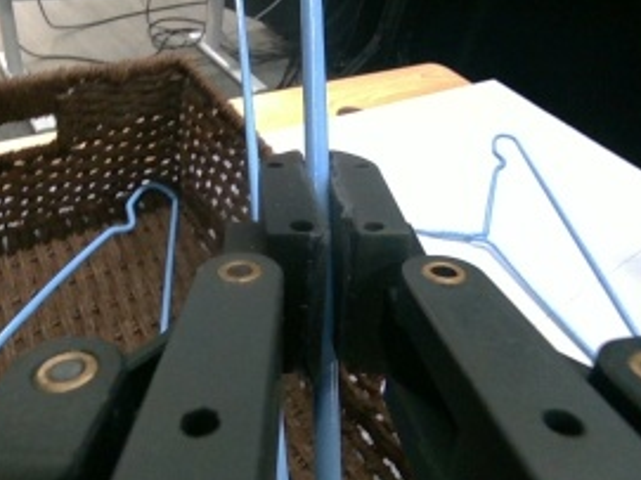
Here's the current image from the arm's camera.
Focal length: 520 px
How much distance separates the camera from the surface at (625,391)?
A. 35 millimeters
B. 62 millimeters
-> B. 62 millimeters
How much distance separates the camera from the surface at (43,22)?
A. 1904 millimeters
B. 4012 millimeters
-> A. 1904 millimeters
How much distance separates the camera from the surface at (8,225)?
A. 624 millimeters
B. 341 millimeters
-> B. 341 millimeters
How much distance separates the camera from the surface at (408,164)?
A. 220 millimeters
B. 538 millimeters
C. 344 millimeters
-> B. 538 millimeters
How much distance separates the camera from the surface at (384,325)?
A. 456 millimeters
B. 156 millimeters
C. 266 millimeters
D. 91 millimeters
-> D. 91 millimeters
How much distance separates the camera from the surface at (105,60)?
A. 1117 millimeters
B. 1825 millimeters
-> B. 1825 millimeters
